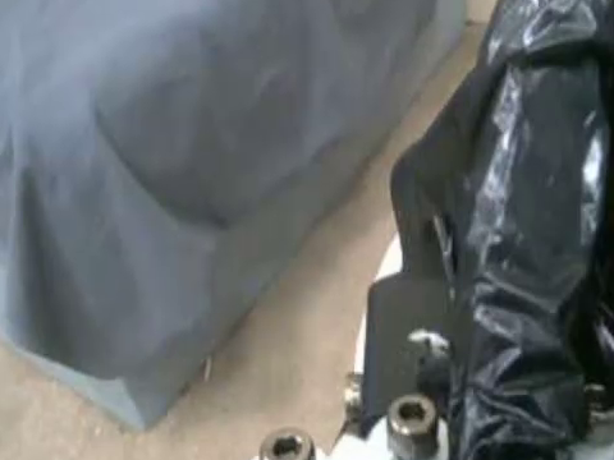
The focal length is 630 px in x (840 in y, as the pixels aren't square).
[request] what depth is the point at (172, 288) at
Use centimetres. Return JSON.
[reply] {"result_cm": 53.7}
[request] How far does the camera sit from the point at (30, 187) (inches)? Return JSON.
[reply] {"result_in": 19.3}
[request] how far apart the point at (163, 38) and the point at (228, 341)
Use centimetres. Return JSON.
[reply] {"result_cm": 27.6}
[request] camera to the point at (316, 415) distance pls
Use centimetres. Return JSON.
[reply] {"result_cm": 62.1}
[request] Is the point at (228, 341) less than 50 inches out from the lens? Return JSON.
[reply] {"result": true}
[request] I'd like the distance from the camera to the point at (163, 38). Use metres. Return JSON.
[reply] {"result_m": 0.546}
